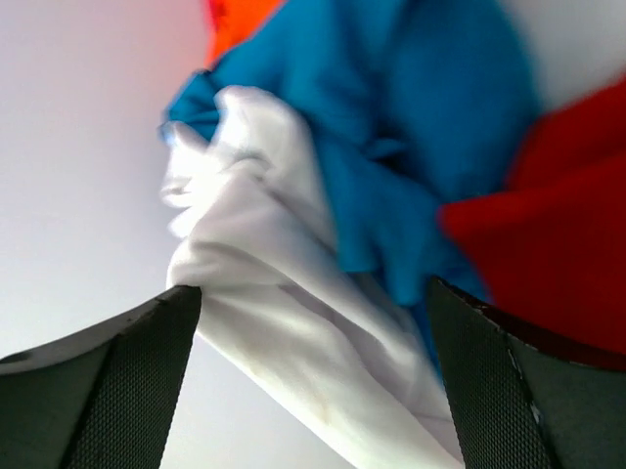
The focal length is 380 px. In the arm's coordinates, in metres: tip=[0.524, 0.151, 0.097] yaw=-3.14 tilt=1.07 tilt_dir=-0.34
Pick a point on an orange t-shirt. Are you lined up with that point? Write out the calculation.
Orange t-shirt: pixel (236, 20)
Spot straight below the gripper: (311, 282)
Offset right in the picture ≈ -0.135 m
Offset up in the picture ≈ 0.081 m
Picture right, in the arm's axes = (cos(yaw), sin(yaw)) = (cos(-3.14), sin(-3.14)) = (-1.000, -0.002)
Picture up, in the arm's axes = (-sin(yaw), cos(yaw)) = (0.002, -1.000)
Move = offset right × picture right + offset up × picture up = -0.135 × (-1.000, -0.002) + 0.081 × (0.002, -1.000) = (0.135, -0.081) m
Target = tip + move = (0.524, 0.151) + (0.135, -0.081) = (0.659, 0.070) m
Length of the move = √(0.135² + (-0.081)²) = 0.157 m
Lined up (within 0.02 m)? 0.157 ≥ 0.02, so no
